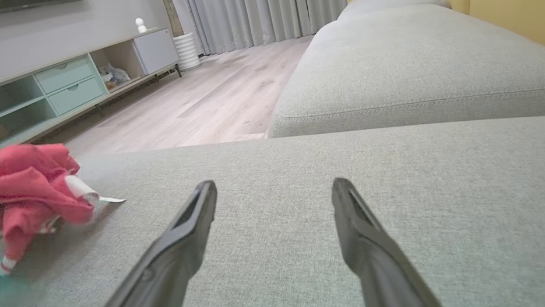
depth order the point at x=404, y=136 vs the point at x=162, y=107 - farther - the point at x=162, y=107
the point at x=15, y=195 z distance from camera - 24.2 cm
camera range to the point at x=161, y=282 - 6.8 cm
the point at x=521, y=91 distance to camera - 43.9 cm
